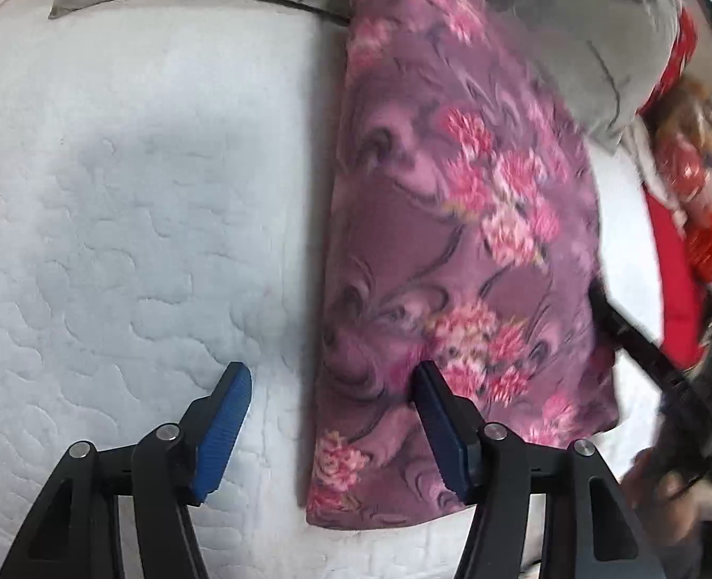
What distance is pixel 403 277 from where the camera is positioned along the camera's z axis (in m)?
0.117

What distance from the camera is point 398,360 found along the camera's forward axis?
11.7 cm

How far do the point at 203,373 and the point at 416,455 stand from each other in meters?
0.093

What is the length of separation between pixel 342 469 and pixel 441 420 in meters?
0.054

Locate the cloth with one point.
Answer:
[458, 235]

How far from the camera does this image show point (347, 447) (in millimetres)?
118

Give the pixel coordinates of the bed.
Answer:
(100, 203)

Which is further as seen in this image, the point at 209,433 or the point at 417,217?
the point at 417,217

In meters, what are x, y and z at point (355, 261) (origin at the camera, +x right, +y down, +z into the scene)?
(0.000, -0.010, 0.117)

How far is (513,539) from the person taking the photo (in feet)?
0.132

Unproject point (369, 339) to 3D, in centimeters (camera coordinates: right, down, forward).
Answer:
(0.5, 1.8, 11.5)

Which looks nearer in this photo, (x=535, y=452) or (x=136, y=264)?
(x=535, y=452)

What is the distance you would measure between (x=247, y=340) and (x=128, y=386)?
5.4 centimetres

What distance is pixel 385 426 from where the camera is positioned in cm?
11.8

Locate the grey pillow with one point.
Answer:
[559,19]

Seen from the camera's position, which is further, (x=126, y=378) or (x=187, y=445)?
(x=126, y=378)

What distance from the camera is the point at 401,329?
0.384ft

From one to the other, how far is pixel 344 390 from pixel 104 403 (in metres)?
0.097

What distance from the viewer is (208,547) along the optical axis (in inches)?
3.93

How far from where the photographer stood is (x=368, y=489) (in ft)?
0.399
